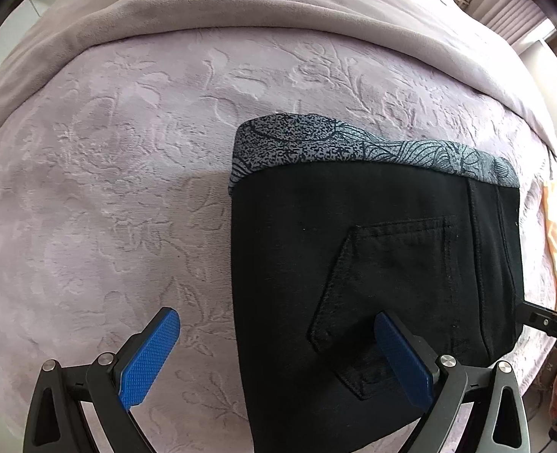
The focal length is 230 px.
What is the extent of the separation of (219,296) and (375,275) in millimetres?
93

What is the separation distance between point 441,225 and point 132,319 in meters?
0.22

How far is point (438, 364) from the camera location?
2.35 inches

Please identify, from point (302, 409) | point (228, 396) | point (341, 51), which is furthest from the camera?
point (341, 51)

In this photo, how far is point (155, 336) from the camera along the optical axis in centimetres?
8.3

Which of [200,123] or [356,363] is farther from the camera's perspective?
[200,123]

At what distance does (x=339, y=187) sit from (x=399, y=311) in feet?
0.24

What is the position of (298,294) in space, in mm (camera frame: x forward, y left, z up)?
(102, -9, -31)

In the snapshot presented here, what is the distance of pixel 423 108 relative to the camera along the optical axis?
0.18 m

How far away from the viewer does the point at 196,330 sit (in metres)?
0.14

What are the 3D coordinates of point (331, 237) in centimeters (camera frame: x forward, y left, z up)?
(11.0, -2.5, -0.5)

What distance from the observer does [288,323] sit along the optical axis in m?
0.10

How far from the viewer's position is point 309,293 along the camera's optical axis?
0.10 meters

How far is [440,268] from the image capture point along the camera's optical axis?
119 millimetres

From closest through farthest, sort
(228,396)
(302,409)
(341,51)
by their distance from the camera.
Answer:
(302,409)
(228,396)
(341,51)

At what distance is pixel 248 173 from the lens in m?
0.12

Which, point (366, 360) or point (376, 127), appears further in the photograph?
point (376, 127)

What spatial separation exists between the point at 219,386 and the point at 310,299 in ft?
0.33

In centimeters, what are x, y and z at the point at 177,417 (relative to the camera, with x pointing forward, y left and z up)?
(12.1, 7.8, -14.4)

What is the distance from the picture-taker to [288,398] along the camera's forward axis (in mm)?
91

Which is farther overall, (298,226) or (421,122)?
(421,122)

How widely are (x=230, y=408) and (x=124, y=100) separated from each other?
0.852 feet

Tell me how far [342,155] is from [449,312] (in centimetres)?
12.0
